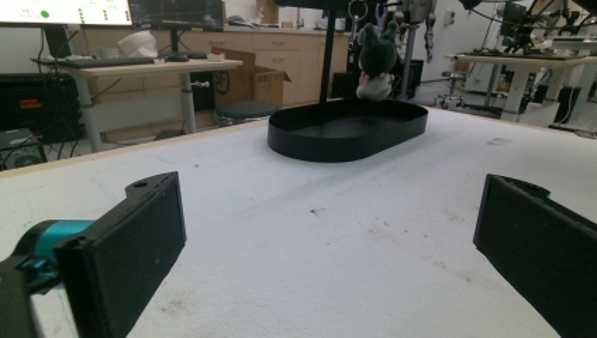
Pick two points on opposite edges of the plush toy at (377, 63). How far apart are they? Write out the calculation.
Physical span: about 11.3 cm
Opposite edges: (376, 100), (378, 28)
Span in the image = sqrt((378 - 376)^2 + (100 - 28)^2) = 72 px
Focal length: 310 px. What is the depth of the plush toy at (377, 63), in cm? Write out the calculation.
Distance from the camera = focal length * physical span / span in the image = 310 * 11.3 / 72 = 48.7 cm
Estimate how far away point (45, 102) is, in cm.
205.3
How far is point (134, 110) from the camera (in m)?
1.810
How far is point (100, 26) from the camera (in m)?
1.446
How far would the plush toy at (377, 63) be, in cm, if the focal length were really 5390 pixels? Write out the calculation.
Distance from the camera = focal length * physical span / span in the image = 5390 * 11.3 / 72 = 845.9 cm
